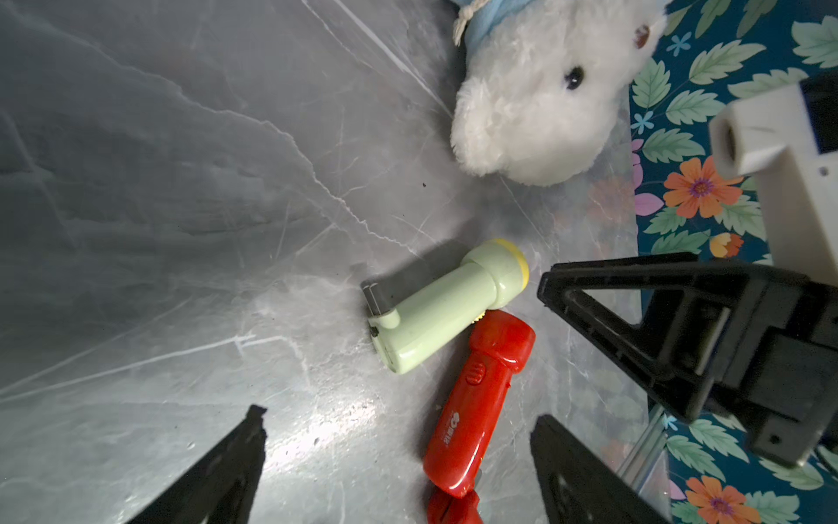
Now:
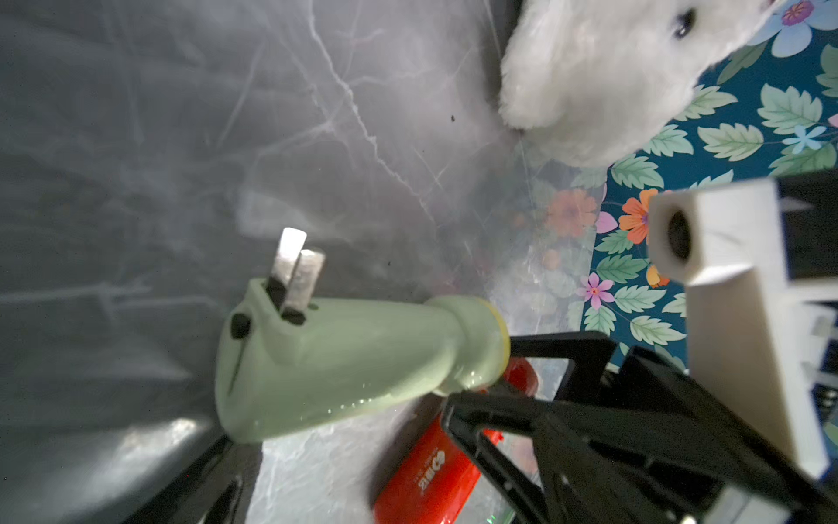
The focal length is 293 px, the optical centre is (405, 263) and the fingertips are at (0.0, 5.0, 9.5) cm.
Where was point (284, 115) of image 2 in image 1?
[307, 229]
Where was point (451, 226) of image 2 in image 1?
[440, 258]
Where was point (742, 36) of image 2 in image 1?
[626, 72]
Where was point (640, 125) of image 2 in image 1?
[568, 152]
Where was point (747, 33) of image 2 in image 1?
[631, 68]
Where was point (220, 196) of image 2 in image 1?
[280, 282]
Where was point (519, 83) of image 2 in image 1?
[465, 149]
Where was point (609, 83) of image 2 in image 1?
[532, 131]
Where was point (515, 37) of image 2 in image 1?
[454, 121]
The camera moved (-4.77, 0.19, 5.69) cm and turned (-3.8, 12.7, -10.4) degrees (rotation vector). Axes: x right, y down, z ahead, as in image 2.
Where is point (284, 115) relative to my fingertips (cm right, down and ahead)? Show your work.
In image 1: (307, 229)
Lens distortion: small, but non-square pixels can throw off triangulation
Estimated depth: about 9.2 cm
Right of the camera: about -3.8 cm
Down from the camera: about -4.3 cm
From the fingertips = (right, down, depth) - fingertips = (-3.8, -4.3, 9.2) - (0.0, 5.0, 9.5) = (-3.8, -9.3, -0.3) cm
Between the fingers? no
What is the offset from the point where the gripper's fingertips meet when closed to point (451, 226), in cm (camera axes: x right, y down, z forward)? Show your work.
In image 1: (440, 258)
Lens distortion: small
With the camera's turn undone = (440, 258) rotated by (3.8, -12.7, 10.4) degrees = (377, 239)
Parallax in x = 377 - 451 = -74 px
Pixels from centre = 377 - 405 = -28 px
Depth = (focal length * move right - pixels from centre * move ahead) / parallax = (293 * (-4.77) - (-28) * 5.69) / (-74) = (-1397.61 - (-159.32)) / (-74) = -1238.29 / (-74) = 16.7 cm
Right of the camera = (x - centre x) * depth / focal length = (451 - 405) * 16.7 / 293 = 2.6 cm
Down from the camera = (y - centre y) * depth / focal length = (226 - 263) * 16.7 / 293 = -2.1 cm
From the fingertips = (right, down, depth) - fingertips = (2.6, -2.1, 16.7) - (0.0, 5.0, 9.5) = (2.6, -7.1, 7.2) cm
Between the fingers? no
